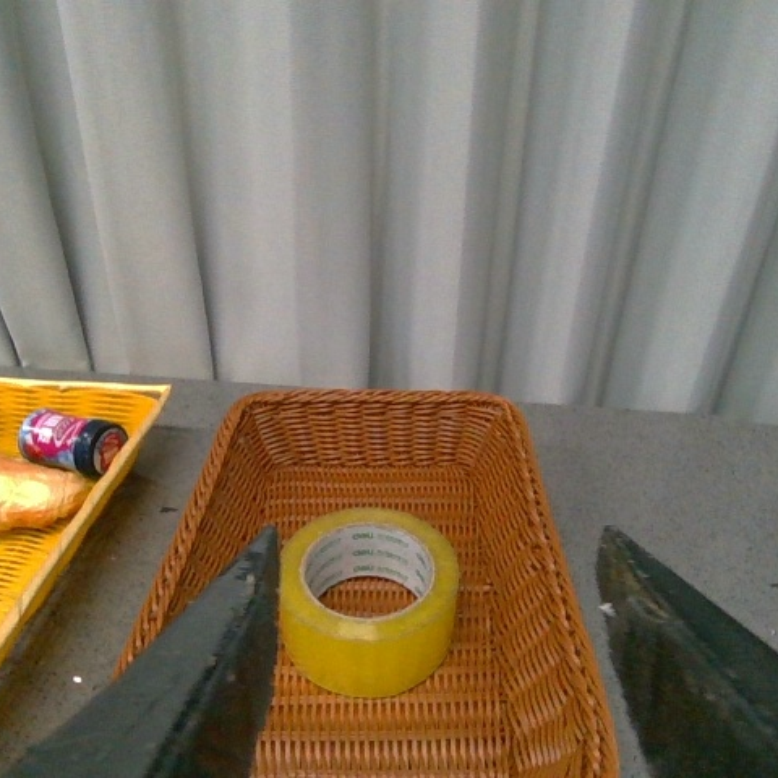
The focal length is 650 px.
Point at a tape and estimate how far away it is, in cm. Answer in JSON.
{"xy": [381, 655], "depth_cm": 35.3}
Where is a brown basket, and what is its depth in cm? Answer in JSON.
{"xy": [514, 704], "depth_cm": 36.1}
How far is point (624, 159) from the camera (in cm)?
57.6
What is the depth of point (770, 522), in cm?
52.6
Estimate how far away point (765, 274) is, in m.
0.638
